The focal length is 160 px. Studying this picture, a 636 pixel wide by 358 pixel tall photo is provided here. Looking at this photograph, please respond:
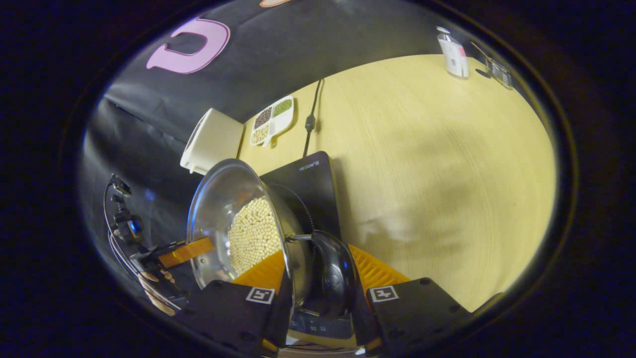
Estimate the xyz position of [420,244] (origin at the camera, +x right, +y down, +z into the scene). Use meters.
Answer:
(0.138, 0.095, 0.172)

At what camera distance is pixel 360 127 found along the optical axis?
0.921ft

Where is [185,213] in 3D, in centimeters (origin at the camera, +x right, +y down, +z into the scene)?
(-67.9, 17.5, 58.6)

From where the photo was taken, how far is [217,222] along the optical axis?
0.890 feet

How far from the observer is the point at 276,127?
1.287ft

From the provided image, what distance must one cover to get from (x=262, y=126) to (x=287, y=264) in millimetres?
450

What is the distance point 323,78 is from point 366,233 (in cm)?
48.9

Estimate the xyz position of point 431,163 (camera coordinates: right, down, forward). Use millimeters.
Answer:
(169, -34, 196)

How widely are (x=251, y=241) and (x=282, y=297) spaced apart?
0.661 feet

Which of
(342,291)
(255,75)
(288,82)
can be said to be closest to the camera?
(342,291)

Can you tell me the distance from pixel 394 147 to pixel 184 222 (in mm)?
899

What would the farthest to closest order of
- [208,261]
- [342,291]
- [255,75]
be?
[255,75] > [208,261] > [342,291]

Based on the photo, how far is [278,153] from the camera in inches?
14.93

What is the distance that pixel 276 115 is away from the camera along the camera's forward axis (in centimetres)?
41.3

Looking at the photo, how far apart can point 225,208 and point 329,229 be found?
0.683ft

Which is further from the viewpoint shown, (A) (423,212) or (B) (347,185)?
(B) (347,185)

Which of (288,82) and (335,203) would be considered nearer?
(335,203)

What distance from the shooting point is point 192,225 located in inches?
9.78

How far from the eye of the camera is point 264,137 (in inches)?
15.98

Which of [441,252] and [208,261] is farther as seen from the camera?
[208,261]

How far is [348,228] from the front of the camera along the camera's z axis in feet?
0.778

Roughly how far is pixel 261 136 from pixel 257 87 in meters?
0.200

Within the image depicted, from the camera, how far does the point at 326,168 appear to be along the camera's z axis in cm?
22.8
